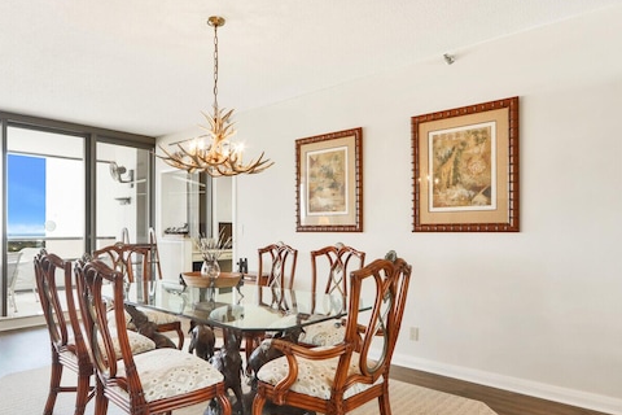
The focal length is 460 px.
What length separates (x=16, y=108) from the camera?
4.84 metres

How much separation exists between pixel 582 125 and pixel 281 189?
2722mm

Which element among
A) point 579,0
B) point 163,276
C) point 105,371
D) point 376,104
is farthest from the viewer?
point 163,276

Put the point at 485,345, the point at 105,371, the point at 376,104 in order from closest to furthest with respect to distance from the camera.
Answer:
the point at 105,371, the point at 485,345, the point at 376,104

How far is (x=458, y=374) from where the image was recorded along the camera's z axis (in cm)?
358

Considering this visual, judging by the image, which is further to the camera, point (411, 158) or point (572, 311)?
point (411, 158)

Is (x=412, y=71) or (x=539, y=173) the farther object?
(x=412, y=71)

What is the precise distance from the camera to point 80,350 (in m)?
2.33

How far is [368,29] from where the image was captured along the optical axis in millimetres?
3201

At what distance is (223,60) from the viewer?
3.67 m

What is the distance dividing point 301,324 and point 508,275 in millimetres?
1830

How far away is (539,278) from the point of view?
3.25 metres

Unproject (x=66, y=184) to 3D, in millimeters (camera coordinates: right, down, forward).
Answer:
(-3118, -290, 5599)

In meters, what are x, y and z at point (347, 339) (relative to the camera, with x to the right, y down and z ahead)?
(0.15, 0.55, 1.92)

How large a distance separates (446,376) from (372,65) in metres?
2.57

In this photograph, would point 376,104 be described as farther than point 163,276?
No

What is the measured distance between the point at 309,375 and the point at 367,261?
216cm

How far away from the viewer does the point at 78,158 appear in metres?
5.76

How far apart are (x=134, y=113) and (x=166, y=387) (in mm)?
4061

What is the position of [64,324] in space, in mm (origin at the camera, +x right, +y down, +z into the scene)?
(-1424, 677, 2514)

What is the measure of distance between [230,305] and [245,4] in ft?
5.98

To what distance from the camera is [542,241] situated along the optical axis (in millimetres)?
3251

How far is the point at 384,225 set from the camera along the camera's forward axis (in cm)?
405
